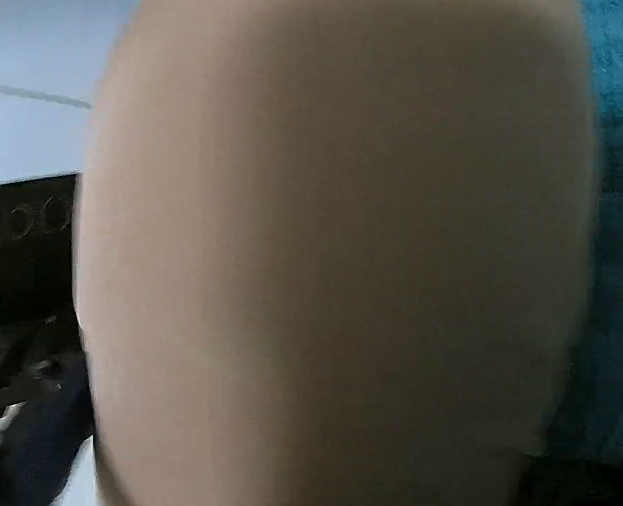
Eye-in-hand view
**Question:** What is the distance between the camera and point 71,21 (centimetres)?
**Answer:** Roughly 58.4 centimetres from the viewpoint.

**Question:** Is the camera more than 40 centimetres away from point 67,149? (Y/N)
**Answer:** Y.

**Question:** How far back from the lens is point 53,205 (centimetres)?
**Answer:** It's about 21.5 centimetres away.

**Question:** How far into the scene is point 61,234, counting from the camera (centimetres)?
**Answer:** Estimated at 22.4 centimetres.

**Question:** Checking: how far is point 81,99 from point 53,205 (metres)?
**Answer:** 0.522 metres

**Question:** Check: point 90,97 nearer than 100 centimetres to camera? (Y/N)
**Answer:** Y.

